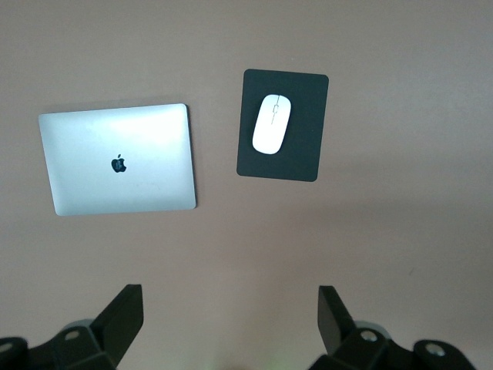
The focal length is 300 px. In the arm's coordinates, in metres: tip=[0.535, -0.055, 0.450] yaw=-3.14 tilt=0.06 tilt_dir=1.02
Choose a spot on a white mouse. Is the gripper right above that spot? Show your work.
White mouse: pixel (273, 119)
Spot straight below the gripper: (251, 186)
Offset right in the image ≈ 0.043 m
Offset up in the image ≈ 0.134 m
Image right, in the arm's axes = (cos(yaw), sin(yaw)) = (cos(-3.14), sin(-3.14)) = (-1.000, -0.002)
Image up, in the arm's axes = (-sin(yaw), cos(yaw)) = (0.002, -1.000)
Move = offset right × image right + offset up × image up = 0.043 × (-1.000, -0.002) + 0.134 × (0.002, -1.000) = (-0.043, -0.134) m
New position = tip + move = (0.535, -0.055) + (-0.043, -0.134) = (0.492, -0.189) m
Length of the move = √((-0.043)² + (-0.134)²) = 0.141 m
Lined up (within 0.02 m)? 0.141 ≥ 0.02, so no
